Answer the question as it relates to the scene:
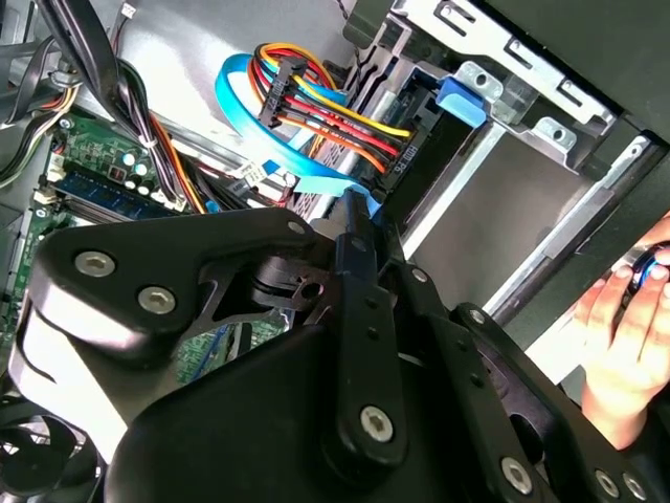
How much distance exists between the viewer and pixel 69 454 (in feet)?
0.993

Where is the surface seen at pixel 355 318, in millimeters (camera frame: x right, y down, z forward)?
(4, 14, 85)

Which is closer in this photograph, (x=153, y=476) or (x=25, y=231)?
(x=153, y=476)

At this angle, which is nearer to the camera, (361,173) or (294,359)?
(294,359)

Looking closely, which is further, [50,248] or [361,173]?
[361,173]

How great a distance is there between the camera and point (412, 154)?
5.61 inches

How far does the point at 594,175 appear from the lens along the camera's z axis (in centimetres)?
14.1

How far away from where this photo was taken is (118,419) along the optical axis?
0.061 m

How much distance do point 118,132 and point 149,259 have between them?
0.244m

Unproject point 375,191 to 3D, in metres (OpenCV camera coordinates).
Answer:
(0.015, -0.021, 0.151)

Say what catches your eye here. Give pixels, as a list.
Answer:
- blue ribbon cable (250, 116)

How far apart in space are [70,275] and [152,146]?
17.3cm

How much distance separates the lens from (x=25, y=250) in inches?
12.25

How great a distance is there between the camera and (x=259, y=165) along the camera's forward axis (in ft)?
0.826

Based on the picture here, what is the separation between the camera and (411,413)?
0.079 meters

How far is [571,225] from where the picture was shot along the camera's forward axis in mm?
153

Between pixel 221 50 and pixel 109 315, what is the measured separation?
0.247 meters

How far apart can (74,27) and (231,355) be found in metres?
0.222
